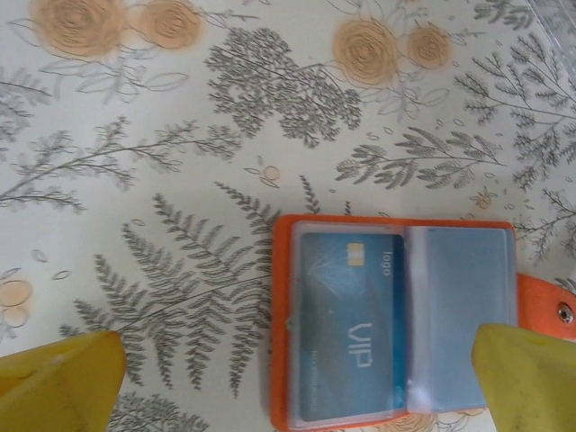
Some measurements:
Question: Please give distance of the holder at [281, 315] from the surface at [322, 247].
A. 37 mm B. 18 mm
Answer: A

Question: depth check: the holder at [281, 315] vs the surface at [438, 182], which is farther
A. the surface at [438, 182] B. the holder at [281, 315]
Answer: A

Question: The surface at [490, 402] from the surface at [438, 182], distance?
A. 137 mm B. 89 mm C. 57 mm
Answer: A

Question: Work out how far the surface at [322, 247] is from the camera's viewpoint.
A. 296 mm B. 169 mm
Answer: B

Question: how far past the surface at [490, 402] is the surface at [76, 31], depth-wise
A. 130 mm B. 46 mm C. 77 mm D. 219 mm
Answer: C

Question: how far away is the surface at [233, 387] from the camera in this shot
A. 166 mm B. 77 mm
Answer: A

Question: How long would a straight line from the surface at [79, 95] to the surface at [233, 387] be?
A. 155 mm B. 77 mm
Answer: A

